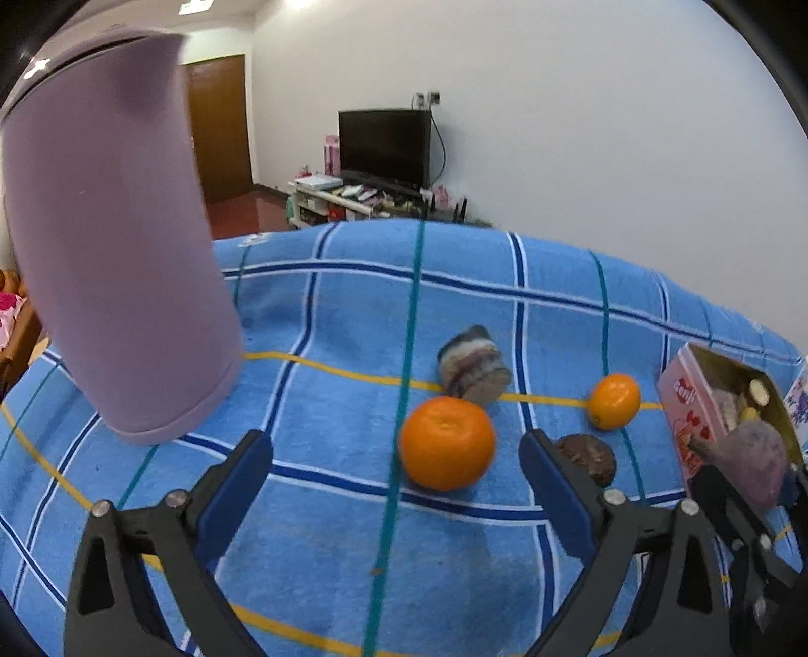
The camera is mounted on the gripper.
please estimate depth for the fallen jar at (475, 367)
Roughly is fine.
17 cm
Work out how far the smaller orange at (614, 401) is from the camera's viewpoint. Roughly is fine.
16 cm
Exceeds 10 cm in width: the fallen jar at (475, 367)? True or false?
false
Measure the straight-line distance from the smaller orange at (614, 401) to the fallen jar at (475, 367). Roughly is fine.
10 cm
